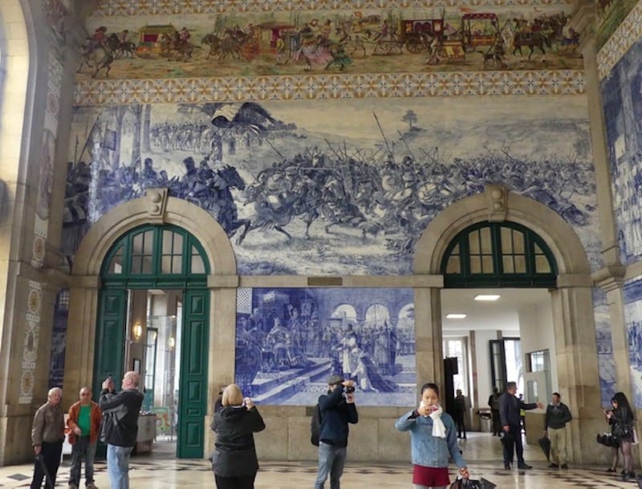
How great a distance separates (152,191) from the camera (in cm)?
1284

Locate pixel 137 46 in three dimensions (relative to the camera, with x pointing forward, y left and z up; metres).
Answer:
(13.62, 3.84, 4.14)

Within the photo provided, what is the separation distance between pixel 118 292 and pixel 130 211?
163 centimetres

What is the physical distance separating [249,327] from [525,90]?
7.24 metres

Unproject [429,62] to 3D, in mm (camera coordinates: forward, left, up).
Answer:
(13320, -2227, 3722)

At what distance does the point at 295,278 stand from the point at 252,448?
24.3 ft

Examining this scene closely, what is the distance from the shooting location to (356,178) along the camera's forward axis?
1284cm

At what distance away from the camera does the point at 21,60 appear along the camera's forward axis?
1202 centimetres

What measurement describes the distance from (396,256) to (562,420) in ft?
13.5

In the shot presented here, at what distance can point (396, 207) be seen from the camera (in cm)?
1270

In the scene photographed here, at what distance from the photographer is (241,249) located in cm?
1260

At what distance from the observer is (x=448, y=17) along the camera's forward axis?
13.5 metres

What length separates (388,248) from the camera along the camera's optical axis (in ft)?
41.1

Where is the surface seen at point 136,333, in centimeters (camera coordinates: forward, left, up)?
(1861, 529, -254)

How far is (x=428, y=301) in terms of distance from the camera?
1225cm

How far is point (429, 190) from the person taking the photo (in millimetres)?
12773

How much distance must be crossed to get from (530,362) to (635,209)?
25.9 feet

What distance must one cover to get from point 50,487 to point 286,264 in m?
6.02
